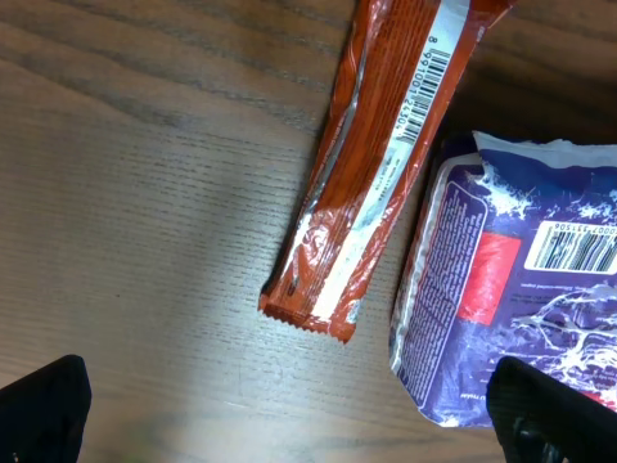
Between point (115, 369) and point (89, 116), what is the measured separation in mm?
157

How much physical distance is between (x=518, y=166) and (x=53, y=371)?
144 mm

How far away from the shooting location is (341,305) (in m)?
0.19

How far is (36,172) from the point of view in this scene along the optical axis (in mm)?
187

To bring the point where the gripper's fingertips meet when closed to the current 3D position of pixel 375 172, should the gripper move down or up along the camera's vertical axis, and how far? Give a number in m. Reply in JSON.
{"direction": "up", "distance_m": 0.056}

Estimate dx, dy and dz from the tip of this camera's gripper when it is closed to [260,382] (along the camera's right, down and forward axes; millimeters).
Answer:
(-24, 59, 161)

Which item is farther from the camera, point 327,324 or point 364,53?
point 327,324

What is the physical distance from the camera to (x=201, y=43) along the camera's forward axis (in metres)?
0.16

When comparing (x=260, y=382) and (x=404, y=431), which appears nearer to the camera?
(x=260, y=382)

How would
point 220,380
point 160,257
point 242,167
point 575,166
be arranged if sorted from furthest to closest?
1. point 220,380
2. point 160,257
3. point 242,167
4. point 575,166

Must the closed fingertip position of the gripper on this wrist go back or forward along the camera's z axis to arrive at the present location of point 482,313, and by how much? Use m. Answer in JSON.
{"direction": "forward", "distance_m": 0.061}

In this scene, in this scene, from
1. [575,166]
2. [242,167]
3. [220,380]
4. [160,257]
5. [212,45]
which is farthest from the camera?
[220,380]

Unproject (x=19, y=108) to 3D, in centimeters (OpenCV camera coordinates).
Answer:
(-12.5, -5.3, 17.2)

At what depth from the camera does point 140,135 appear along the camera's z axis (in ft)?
0.59

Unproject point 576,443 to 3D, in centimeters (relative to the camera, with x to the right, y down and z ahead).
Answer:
(4.4, 3.5, 7.0)

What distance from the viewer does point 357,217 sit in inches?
6.59

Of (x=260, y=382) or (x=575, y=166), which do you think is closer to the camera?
(x=575, y=166)

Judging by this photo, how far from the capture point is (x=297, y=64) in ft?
0.55

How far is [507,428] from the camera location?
0.09 meters

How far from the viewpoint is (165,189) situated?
19.2 cm

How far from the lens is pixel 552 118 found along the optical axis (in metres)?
0.18

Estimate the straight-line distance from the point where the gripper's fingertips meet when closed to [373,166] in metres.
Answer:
0.09

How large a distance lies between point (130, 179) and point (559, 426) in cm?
18.1

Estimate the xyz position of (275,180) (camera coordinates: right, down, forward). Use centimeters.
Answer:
(-1.5, -2.3, 19.1)

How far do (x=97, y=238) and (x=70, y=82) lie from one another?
75mm

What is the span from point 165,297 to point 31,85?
0.12 metres

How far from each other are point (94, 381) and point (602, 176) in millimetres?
282
